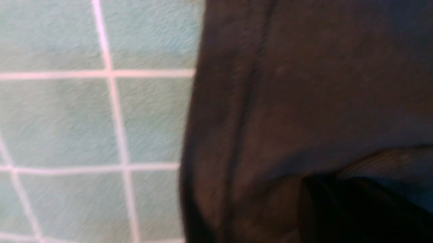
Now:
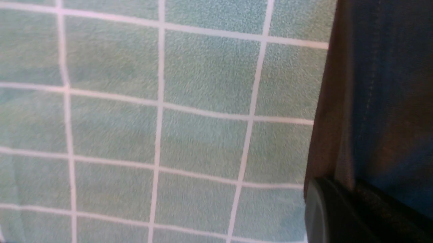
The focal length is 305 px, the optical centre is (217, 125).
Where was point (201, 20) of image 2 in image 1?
[46, 162]
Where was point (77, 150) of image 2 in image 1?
out of view
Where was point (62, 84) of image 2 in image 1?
out of view
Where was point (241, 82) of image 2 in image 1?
[111, 216]
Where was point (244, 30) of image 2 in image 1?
[96, 166]
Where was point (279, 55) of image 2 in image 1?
[145, 186]
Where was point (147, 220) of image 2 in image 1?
out of view
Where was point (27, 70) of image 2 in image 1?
out of view
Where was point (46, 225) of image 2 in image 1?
out of view
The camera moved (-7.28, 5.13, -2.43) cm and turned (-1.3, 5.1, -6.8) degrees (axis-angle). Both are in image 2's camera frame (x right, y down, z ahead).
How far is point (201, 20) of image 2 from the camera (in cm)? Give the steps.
In image 1: (46, 162)
Lens distortion: small
Without the rotation = (46, 162) rotated by (1.3, -5.1, 6.8) degrees = (6, 134)
Parallax in x = 6 − 201 = -195 px
Pixels from centre = 6 − 217 = -211 px
Depth = (focal length × move right − pixels from centre × move ahead) / parallax = (305 × (-7.28) − (-211) × (-2.43)) / (-195) = (-2220.4 − 512.73) / (-195) = -2733.13 / (-195) = 14.0 cm
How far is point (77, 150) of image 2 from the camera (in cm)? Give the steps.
In image 1: out of view, so can't triangulate
Depth by eye ≈ 17.1 cm
